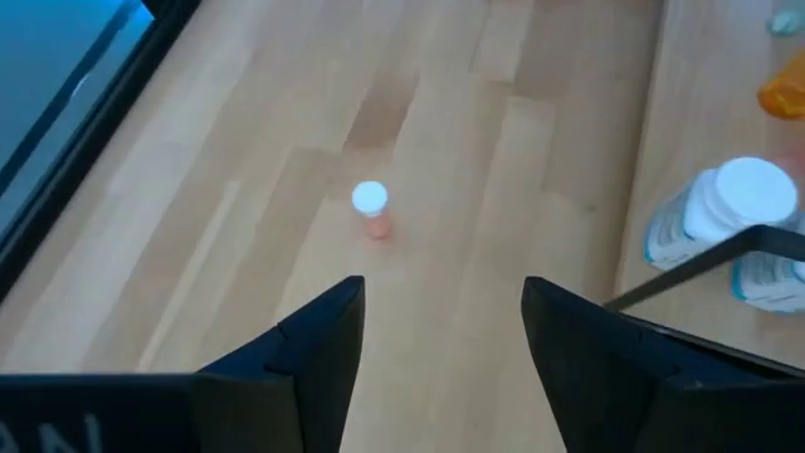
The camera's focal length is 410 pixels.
[request] To move the view from the white bottle at pixel (738, 195) over to the white cap at pixel (370, 194), should the camera pan left or right?
[reply] left
[request] Coming at the white bottle at pixel (738, 195) from the side nearest the gripper: is that from the right or left in the image?
[reply] left
